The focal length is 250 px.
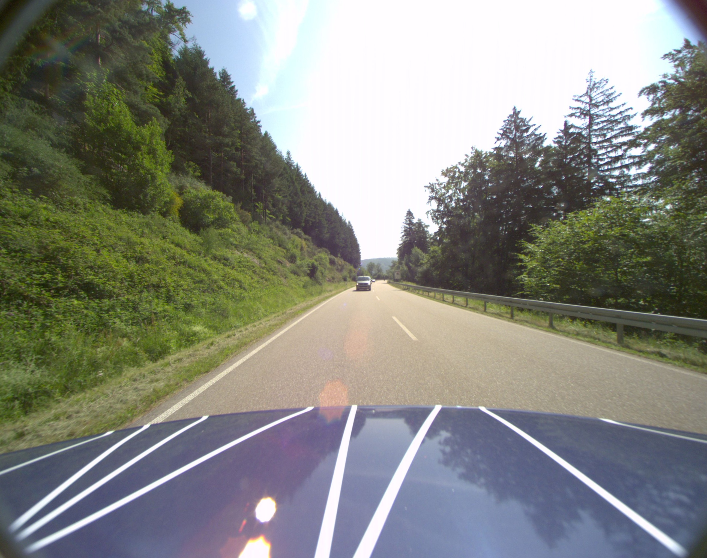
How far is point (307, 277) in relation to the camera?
33.3 meters

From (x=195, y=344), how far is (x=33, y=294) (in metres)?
3.41

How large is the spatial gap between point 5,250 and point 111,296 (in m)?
2.12

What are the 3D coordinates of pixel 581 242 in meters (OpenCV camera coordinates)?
(10.72, -1.83, 11.76)

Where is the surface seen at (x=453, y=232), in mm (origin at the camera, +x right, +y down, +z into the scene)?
(19701, -9946, 49810)

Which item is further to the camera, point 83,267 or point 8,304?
point 83,267

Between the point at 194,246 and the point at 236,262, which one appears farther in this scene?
the point at 236,262

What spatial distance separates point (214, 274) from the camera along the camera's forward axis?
1360 centimetres

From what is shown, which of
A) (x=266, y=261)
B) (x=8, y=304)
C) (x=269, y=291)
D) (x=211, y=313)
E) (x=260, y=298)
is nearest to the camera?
(x=8, y=304)

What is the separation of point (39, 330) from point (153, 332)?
2.06 m

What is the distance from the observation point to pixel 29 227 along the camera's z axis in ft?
23.1

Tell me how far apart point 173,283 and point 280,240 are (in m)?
34.8

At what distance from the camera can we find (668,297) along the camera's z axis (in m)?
10.5

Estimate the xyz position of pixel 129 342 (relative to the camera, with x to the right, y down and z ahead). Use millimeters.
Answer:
(-5546, 1503, 6111)

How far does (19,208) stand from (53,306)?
4.84 meters

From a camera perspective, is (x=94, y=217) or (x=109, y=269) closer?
(x=109, y=269)

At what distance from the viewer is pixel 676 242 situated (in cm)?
1050

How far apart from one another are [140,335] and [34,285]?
97.8 inches

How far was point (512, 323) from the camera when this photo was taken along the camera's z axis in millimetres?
9104

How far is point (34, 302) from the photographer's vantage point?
5545 mm

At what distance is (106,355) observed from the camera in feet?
16.9

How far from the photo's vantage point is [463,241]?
150 feet

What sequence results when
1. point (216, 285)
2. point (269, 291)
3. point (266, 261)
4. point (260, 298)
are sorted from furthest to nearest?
point (266, 261) → point (269, 291) → point (260, 298) → point (216, 285)
